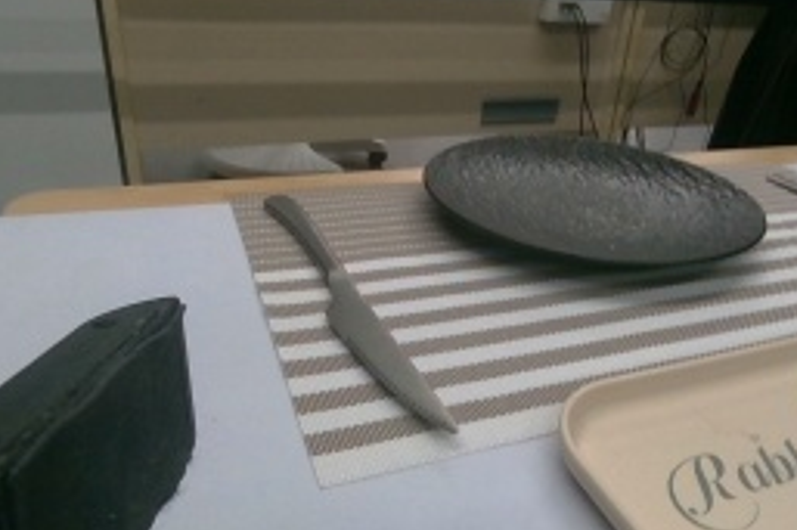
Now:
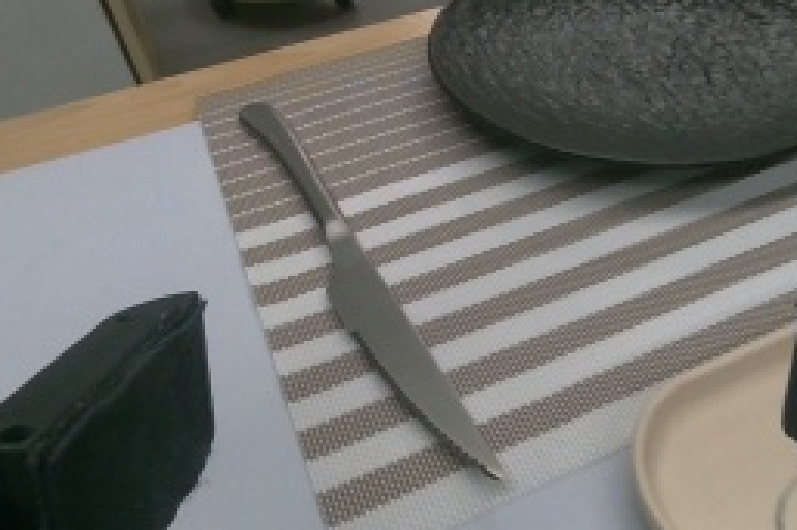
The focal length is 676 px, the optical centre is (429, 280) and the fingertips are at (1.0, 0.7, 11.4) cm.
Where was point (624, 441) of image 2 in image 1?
[555, 428]
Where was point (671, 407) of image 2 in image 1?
[591, 402]
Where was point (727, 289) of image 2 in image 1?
[641, 350]
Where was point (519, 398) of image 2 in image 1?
[474, 395]
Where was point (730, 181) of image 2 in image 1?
[649, 288]
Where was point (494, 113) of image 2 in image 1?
[473, 215]
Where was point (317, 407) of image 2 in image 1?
[311, 383]
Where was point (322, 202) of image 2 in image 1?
[328, 259]
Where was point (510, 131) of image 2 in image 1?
[484, 228]
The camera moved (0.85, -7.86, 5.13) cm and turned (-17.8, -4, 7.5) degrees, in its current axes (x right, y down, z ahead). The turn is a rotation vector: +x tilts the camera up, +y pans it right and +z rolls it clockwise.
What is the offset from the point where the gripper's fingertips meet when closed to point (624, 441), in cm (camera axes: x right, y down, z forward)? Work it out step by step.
In image 1: (555, 428)
Lens distortion: small
With the camera's turn undone = (555, 428) rotated by (17.8, 4, -7.5) degrees = (607, 196)
Parallax in y = 196 - 441 = -245 px
Pixels from centre = 196 - 280 = -84 px
Depth = (focal length * move down - pixels from centre * move ahead) / parallax = (676 * (-7.86) - (-84) * 5.13) / (-245) = (-5313.36 - (-430.92)) / (-245) = -4882.44 / (-245) = 19.9 cm
Right of the camera = (x - centre x) * depth / focal length = (624 - 429) * 19.9 / 676 = 5.7 cm
Down from the camera = (y - centre y) * depth / focal length = (441 - 280) * 19.9 / 676 = 4.7 cm
From the fingertips = (right, down, depth) - fingertips = (5.7, 4.7, 19.9) - (1.0, 0.7, 11.4) = (4.7, 4.0, 8.5) cm
Is that point where the fingertips would close? no
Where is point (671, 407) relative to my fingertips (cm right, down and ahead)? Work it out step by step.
In image 1: (591, 402)
Lens distortion: small
With the camera's turn undone = (591, 402) rotated by (17.8, 4, -7.5) degrees = (643, 165)
Parallax in y = 165 - 407 = -242 px
Pixels from centre = 165 - 280 = -115 px
Depth = (focal length * move down - pixels from centre * move ahead) / parallax = (676 * (-7.86) - (-115) * 5.13) / (-242) = (-5313.36 - (-589.95)) / (-242) = -4723.41 / (-242) = 19.5 cm
Right of the camera = (x - centre x) * depth / focal length = (671 - 429) * 19.5 / 676 = 7.0 cm
Down from the camera = (y - centre y) * depth / focal length = (407 - 280) * 19.5 / 676 = 3.7 cm
From the fingertips = (right, down, depth) - fingertips = (7.0, 3.7, 19.5) - (1.0, 0.7, 11.4) = (6.0, 3.0, 8.1) cm
Is that point where the fingertips would close? no
